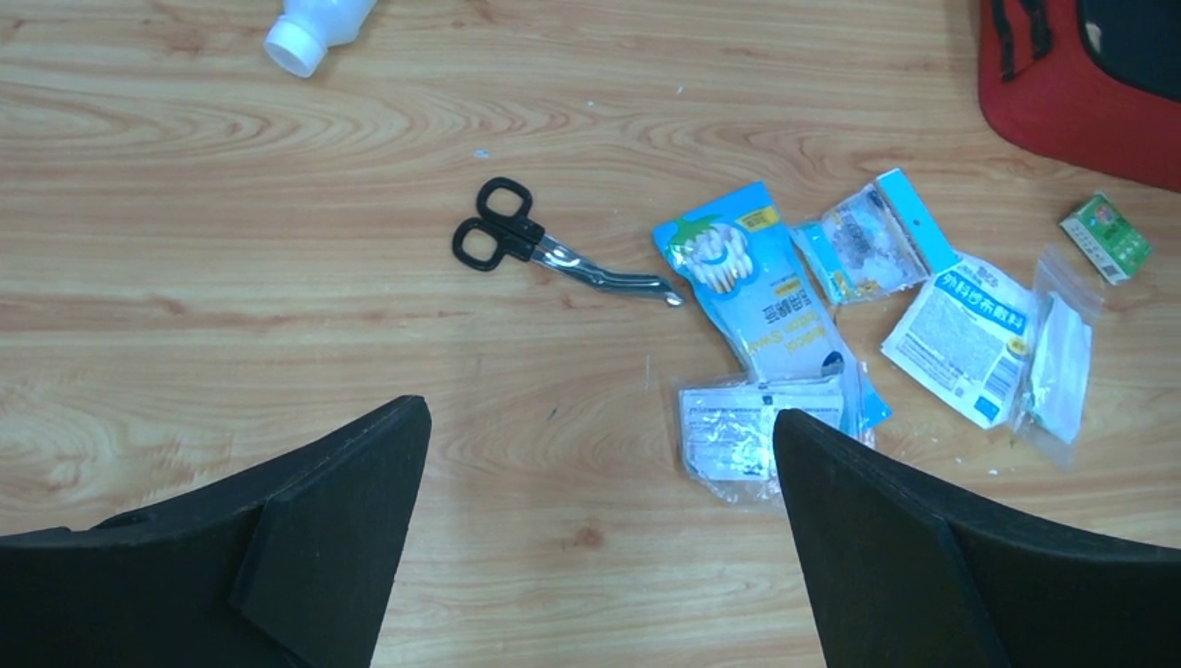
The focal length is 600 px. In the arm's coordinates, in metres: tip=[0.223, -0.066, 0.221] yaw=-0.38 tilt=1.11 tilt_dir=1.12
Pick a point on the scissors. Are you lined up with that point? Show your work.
Scissors: pixel (522, 240)
Spot straight below the gripper: (546, 451)
Gap right in the image ≈ -0.020 m
Gap up in the image ≈ 0.129 m
Image right, in the arm's axes = (cos(yaw), sin(yaw)) = (cos(-0.38), sin(-0.38)) = (0.929, -0.371)
Image up, in the arm's axes = (-sin(yaw), cos(yaw)) = (0.371, 0.929)
Move = gap right × image right + gap up × image up = -0.020 × (0.929, -0.371) + 0.129 × (0.371, 0.929) = (0.029, 0.127) m
Goal = tip + move = (0.223, -0.066) + (0.029, 0.127) = (0.252, 0.061) m
Length of the move = √(0.029² + 0.127²) = 0.130 m
Lined up (within 0.02 m)? 0.130 ≥ 0.02, so no
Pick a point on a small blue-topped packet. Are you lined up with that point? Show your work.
Small blue-topped packet: pixel (875, 247)
Spot straight below the gripper: (546, 451)
Gap right in the image ≈ 0.210 m
Gap up in the image ≈ 0.139 m
Image right, in the arm's axes = (cos(yaw), sin(yaw)) = (cos(-0.38), sin(-0.38)) = (0.929, -0.371)
Image up, in the arm's axes = (-sin(yaw), cos(yaw)) = (0.371, 0.929)
Move = gap right × image right + gap up × image up = 0.210 × (0.929, -0.371) + 0.139 × (0.371, 0.929) = (0.247, 0.051) m
Goal = tip + move = (0.223, -0.066) + (0.247, 0.051) = (0.470, -0.015) m
Length of the move = √(0.247² + 0.051²) = 0.252 m
Lined up (within 0.02 m)? 0.252 ≥ 0.02, so no
